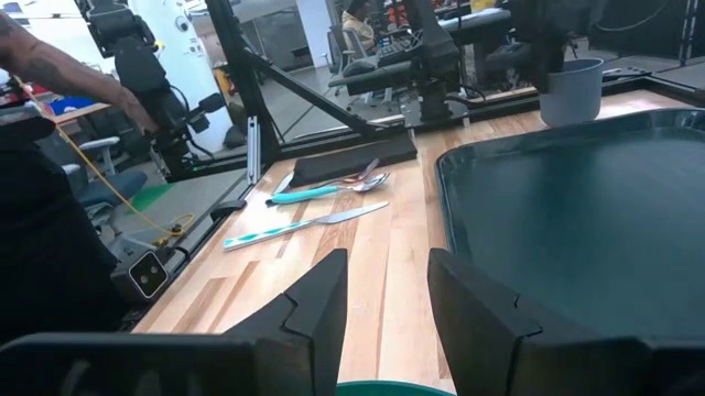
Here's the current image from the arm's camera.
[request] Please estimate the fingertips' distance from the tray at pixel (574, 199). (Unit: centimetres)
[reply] Around 36.1 cm, I'd say.
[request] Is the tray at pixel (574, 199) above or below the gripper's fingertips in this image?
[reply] In the image, the tray at pixel (574, 199) is above the gripper's fingertips.
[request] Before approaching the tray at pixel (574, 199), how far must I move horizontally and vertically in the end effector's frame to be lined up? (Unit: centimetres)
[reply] The in-plane displacement from the gripper axis to the tray at pixel (574, 199) amounts to 22.9 cm to the right and 8.0 cm down.
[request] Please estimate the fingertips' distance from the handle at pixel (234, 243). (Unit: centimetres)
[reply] Around 40.9 cm, I'd say.
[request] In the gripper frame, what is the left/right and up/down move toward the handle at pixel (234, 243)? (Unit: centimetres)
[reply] The gripper should go 17.0 cm to the left and 16.8 cm down.
